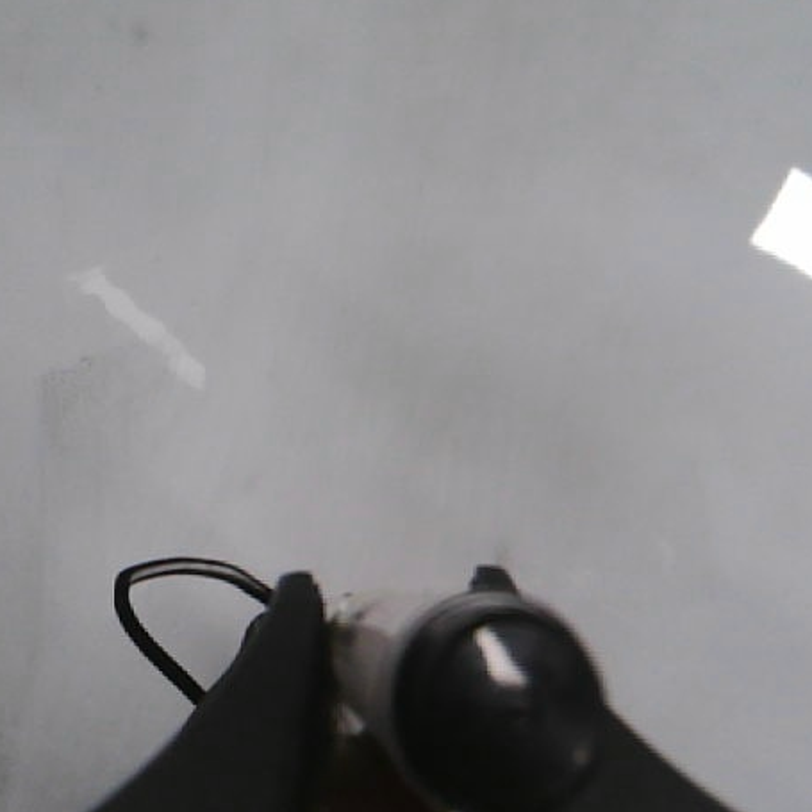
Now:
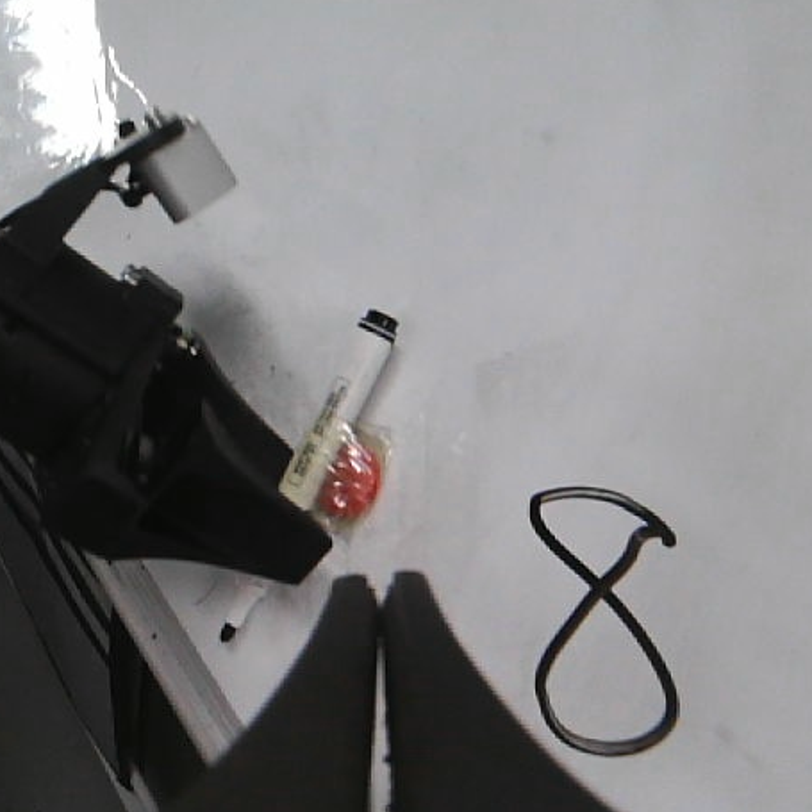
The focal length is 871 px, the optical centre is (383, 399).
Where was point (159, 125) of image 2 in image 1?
moved
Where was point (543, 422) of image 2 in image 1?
[134, 463]
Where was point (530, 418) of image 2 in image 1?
[117, 457]
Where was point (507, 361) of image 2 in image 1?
[86, 373]
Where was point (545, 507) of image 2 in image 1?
[134, 590]
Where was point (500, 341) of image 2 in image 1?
[76, 343]
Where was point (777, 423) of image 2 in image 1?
[432, 465]
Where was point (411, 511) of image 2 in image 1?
out of view
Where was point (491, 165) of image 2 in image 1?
[63, 81]
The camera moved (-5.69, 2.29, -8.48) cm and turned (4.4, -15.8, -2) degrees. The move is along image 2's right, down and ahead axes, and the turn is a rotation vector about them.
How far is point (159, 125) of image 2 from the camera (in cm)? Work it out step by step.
Match in image 1: it moved, so can't triangulate
Estimated depth ≈ 25.1 cm
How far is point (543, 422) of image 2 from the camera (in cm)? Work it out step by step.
Match in image 1: (134, 463)
Lens distortion: small
Corrected for the turn = (134, 463) rotated by (-4.4, 15.8, 2) degrees = (377, 523)
Parallax in x = 377 − 543 = -166 px
Pixels from centre = 377 − 383 = -6 px
Depth = (focal length × move right − pixels from centre × move ahead) ÷ parallax = (871 × (-5.69) − (-6) × (-8.48)) ÷ (-166) = (-4955.99 − 50.88) ÷ (-166) = -5006.87 ÷ (-166) = 30.2 cm
